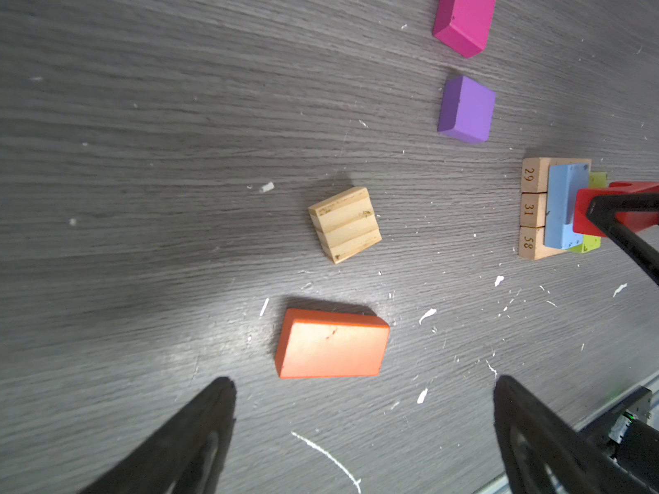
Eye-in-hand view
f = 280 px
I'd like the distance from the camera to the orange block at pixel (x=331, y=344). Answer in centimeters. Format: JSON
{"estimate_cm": 14.9}
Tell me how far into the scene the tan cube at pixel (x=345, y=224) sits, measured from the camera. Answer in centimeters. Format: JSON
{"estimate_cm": 14.2}
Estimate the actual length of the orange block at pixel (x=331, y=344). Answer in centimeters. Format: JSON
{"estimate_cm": 6.3}
